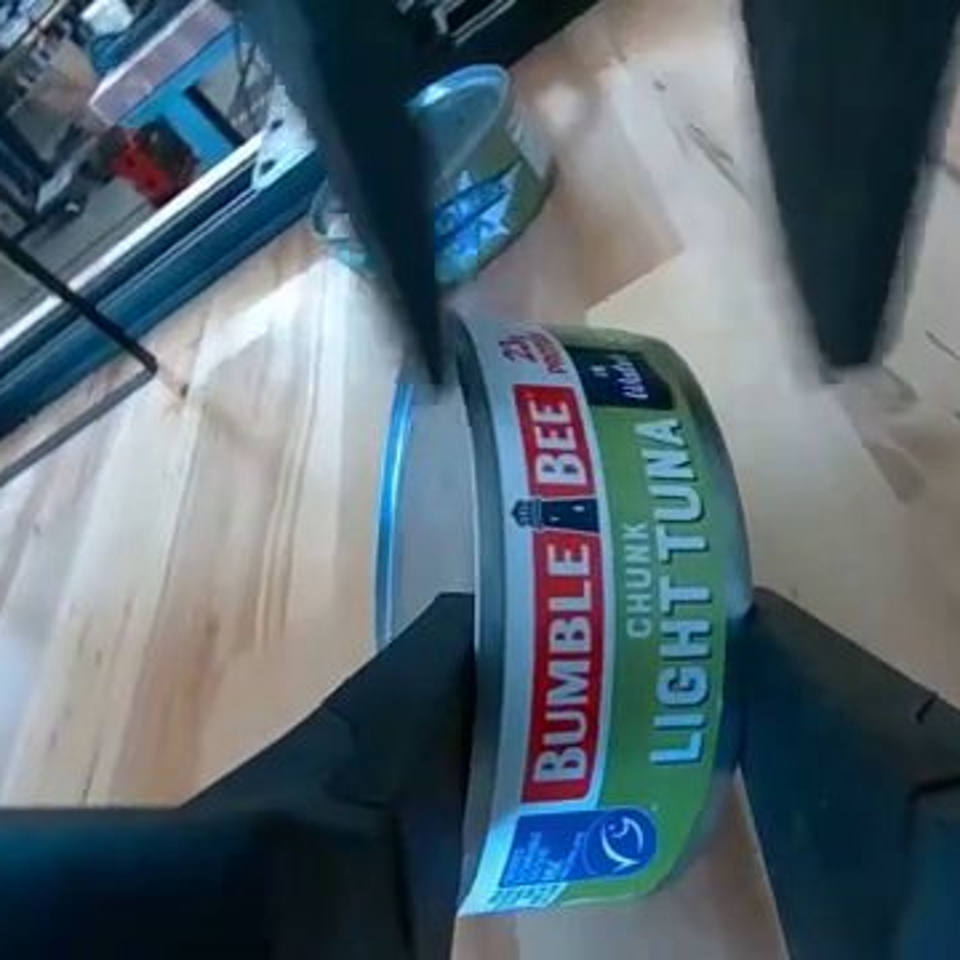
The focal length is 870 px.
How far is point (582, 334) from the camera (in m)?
0.11
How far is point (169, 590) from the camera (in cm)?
23.3
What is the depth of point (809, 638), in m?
0.09
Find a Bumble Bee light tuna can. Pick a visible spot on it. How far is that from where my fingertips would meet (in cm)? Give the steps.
Where the fingertips would meet: at (606, 638), depth ≈ 11.0 cm
Bumble Bee light tuna can: at (601, 572), depth ≈ 9.1 cm
Forward = object depth - fingertip depth = 9.1 - 11.0 = -1.9 cm
Right of the fingertips ≈ -0.2 cm
Down from the fingertips ≈ -1.0 cm
Distance = √(forward² + right² + down²) = √((-1.9)² + (-0.2)² + (-1.0)²) = 2.2 cm
